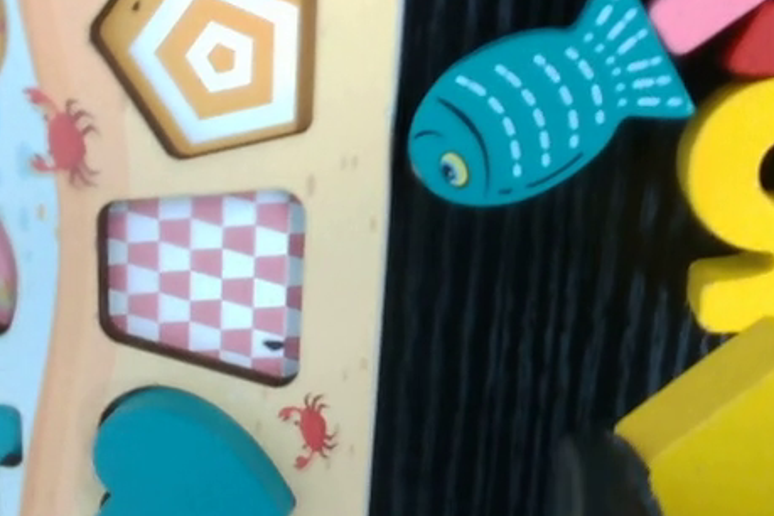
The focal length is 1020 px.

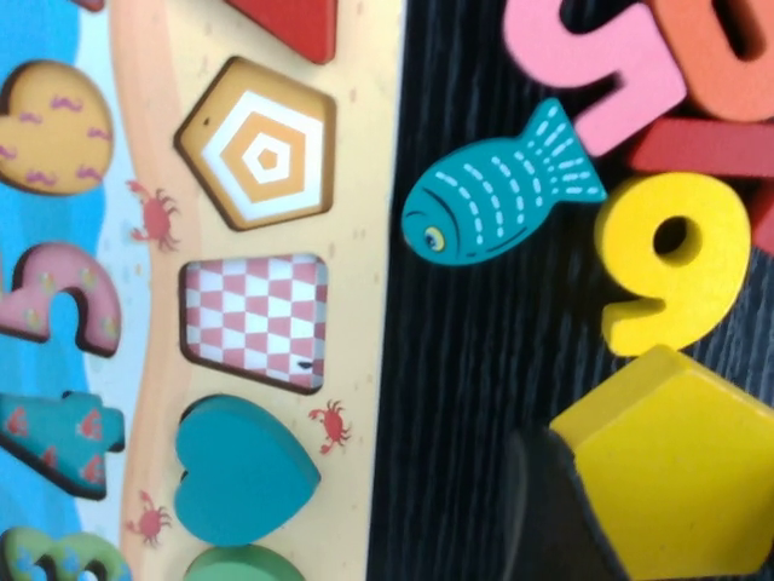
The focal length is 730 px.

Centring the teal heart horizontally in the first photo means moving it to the right.
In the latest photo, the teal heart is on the left.
